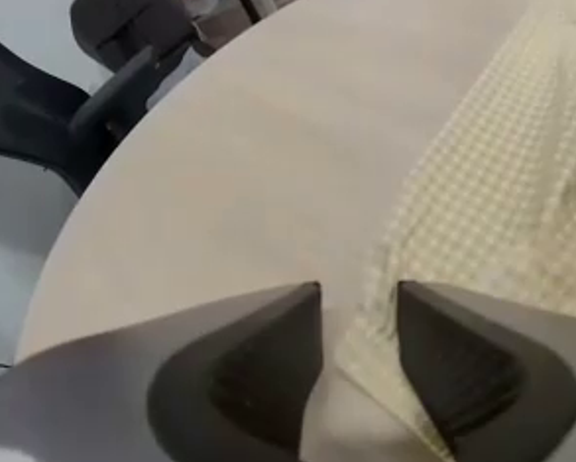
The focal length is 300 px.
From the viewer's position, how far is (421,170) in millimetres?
136

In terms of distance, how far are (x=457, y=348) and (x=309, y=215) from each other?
0.10 meters

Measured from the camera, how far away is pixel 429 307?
0.315 feet

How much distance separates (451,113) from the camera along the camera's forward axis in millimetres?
137

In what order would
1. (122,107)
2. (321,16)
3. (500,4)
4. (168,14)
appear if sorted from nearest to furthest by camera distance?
(500,4)
(321,16)
(122,107)
(168,14)

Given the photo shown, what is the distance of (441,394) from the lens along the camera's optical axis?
9.4 cm

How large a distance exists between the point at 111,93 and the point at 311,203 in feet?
1.83

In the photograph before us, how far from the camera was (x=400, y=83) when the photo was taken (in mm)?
159

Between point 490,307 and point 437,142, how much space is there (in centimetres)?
9.2

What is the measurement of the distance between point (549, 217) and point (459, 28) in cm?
15.1

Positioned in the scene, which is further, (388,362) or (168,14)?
(168,14)

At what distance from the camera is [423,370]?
0.10m

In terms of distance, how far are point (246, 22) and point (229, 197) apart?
2.20m

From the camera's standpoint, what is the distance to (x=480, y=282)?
0.11m

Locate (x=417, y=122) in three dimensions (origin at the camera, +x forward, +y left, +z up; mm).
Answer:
(144, -71, 58)

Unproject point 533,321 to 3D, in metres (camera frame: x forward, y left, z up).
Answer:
(0.066, -0.064, -0.030)

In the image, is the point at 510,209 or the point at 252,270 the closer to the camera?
the point at 510,209

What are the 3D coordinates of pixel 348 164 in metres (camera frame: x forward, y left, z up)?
(0.156, -0.032, 0.036)

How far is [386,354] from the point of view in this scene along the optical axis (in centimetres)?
12.0

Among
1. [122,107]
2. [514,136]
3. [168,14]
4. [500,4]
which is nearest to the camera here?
[514,136]

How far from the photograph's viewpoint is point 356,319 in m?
0.13

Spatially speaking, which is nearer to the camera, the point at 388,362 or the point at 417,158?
the point at 388,362

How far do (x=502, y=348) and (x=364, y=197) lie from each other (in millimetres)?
97
